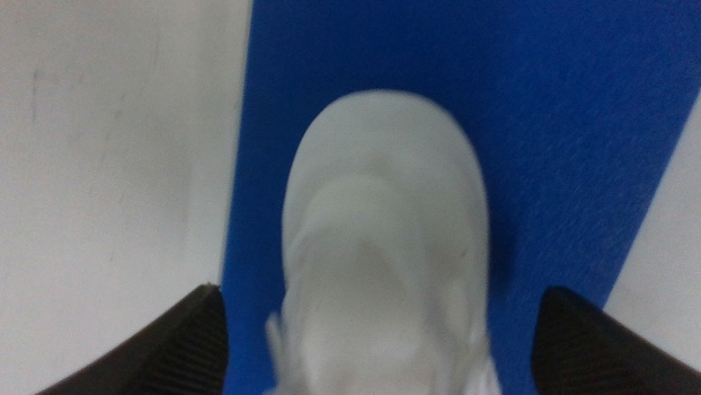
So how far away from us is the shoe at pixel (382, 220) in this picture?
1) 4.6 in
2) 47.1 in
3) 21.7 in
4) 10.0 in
1

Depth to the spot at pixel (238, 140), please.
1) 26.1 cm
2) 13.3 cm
2

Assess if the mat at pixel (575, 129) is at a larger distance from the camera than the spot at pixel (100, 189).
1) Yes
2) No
2

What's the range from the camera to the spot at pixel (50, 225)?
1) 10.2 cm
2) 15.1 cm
2

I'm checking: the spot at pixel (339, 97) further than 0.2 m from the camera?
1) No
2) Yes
1

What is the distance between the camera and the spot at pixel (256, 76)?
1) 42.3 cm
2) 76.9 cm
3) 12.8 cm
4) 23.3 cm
3

